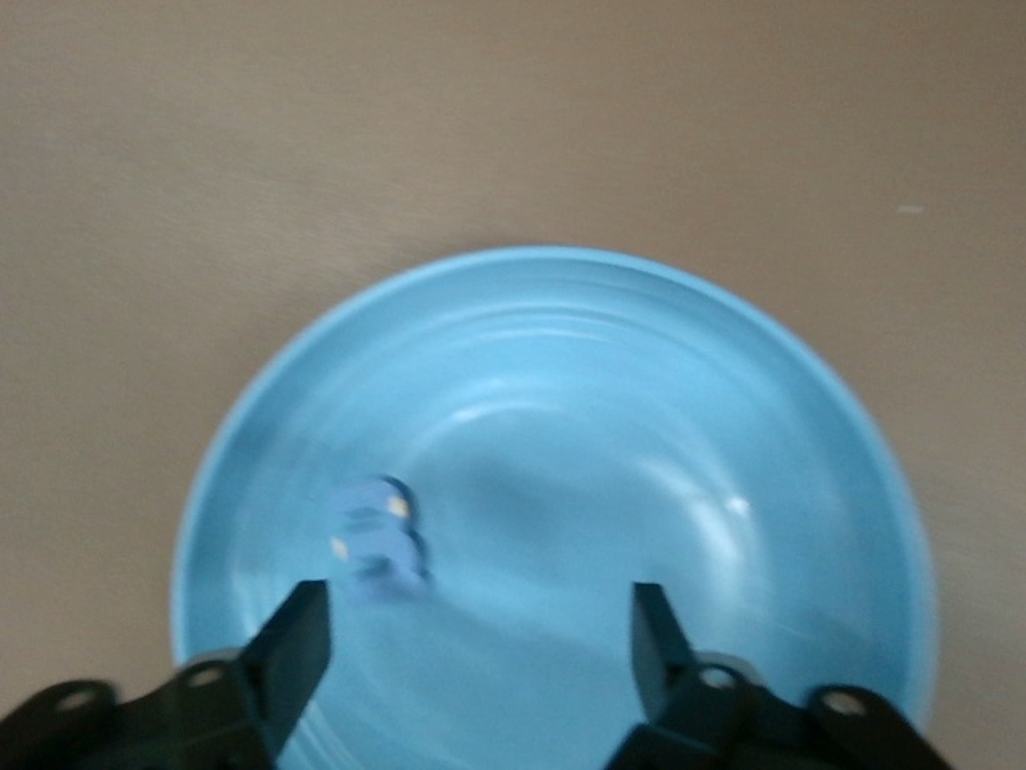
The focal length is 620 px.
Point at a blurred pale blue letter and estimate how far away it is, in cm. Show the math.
Pixel: (379, 538)
Edge pixels: (361, 481), (392, 599)
Apparent span = √((392 − 361)² + (599 − 481)²) = 122 px
Actual span ≈ 3.6 cm
Distance from the camera = focal length × actual span / apparent span = 620 × 3.6 / 122 = 18.3 cm
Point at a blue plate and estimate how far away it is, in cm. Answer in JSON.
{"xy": [768, 416], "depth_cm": 17.3}
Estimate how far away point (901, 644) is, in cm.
16.1
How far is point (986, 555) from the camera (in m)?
0.184
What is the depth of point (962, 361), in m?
0.183
